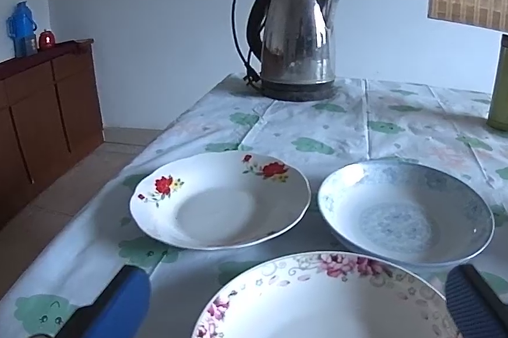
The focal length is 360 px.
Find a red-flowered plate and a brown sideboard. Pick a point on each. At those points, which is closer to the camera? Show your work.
Red-flowered plate: at (214, 200), depth ≈ 37.3 cm
Brown sideboard: at (39, 108), depth ≈ 168.2 cm
Compare the depths: 37.3 < 168.2
Closer to the camera: red-flowered plate
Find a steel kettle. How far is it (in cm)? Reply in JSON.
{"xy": [288, 35], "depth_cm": 66.7}
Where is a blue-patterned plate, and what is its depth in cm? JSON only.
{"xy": [405, 213], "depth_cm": 35.9}
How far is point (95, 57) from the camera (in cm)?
212.6
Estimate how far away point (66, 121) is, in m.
1.948
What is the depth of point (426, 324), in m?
0.220
